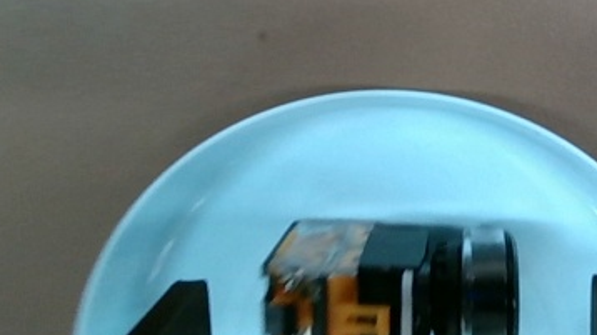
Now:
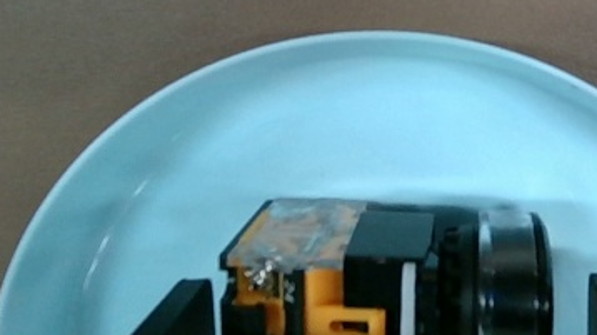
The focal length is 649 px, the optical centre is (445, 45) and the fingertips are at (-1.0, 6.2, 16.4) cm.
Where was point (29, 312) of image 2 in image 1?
[109, 301]
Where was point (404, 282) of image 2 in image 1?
[403, 286]
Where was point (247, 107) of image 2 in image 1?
[280, 147]
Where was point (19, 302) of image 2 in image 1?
[102, 293]
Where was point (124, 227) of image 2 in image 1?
[182, 239]
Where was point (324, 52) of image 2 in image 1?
[341, 105]
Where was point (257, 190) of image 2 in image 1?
[287, 212]
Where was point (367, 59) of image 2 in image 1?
[375, 109]
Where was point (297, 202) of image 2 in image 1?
[319, 222]
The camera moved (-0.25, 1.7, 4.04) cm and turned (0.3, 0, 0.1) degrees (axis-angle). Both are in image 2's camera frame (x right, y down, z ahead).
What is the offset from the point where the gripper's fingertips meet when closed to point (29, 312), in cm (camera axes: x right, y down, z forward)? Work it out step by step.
In image 1: (109, 301)
Lens distortion: small
Without the rotation = (109, 301) rotated by (-0.3, 0, -0.1) degrees = (109, 306)
Disparity in x = 109 - 29 = 80 px
Pixels from centre = 109 - 445 = -336 px
Depth = (focal length * move right - pixels from centre * move ahead) / disparity = (649 * (-0.25) - (-336) * 4.04) / 80 = (-162.25 - (-1357.44)) / 80 = 1195.19 / 80 = 14.9 cm
Right of the camera ≈ -9.7 cm
Down from the camera ≈ 6.3 cm
From the fingertips = (right, down, depth) - fingertips = (-9.7, 6.3, 14.9) - (-1.0, 6.2, 16.4) = (-8.7, 0.1, -1.5) cm
Between the fingers? no
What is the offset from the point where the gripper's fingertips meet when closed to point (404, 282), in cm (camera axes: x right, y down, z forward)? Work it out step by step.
In image 1: (403, 286)
Lens distortion: small
Without the rotation = (403, 286) rotated by (-0.3, 0, -0.1) degrees = (403, 290)
Disparity in y = 290 - 282 = 8 px, too small to triangulate
Depth ≈ 12.5 cm
Right of the camera = (x - centre x) * depth / focal length = (404 - 445) * 12.5 / 649 = -0.8 cm
Down from the camera = (y - centre y) * depth / focal length = (282 - 45) * 12.5 / 649 = 4.6 cm
From the fingertips = (right, down, depth) - fingertips = (-0.8, 4.6, 12.5) - (-1.0, 6.2, 16.4) = (0.2, -1.6, -3.9) cm
Between the fingers? no
